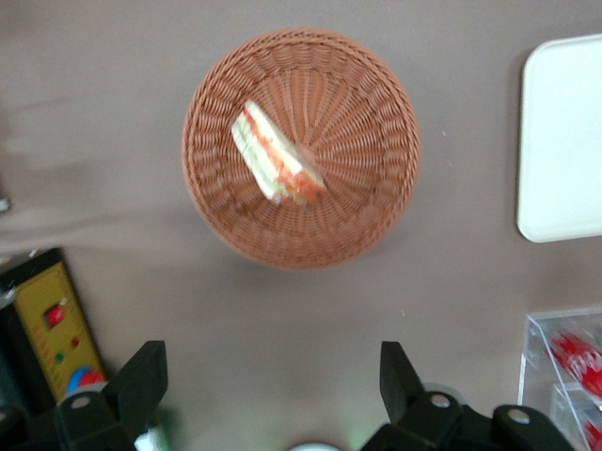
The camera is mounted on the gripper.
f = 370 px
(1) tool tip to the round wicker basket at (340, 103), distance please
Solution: 38.1 centimetres.
